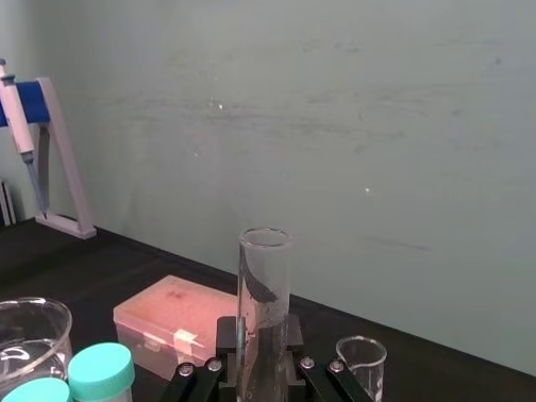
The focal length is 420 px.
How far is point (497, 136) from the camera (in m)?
0.579
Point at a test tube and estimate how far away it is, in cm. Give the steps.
Pixel: (102, 370)
Edges: (70, 386), (131, 385)
Size in pixels = √((131 - 70)² + (386 - 385)²) = 61 px
Actual size ≈ 3.1 cm
Distance from the camera = focal length · actual size / size in pixels = 420 · 3.1 / 61 = 21.3 cm
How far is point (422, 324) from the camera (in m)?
0.718
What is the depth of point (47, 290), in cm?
55.6
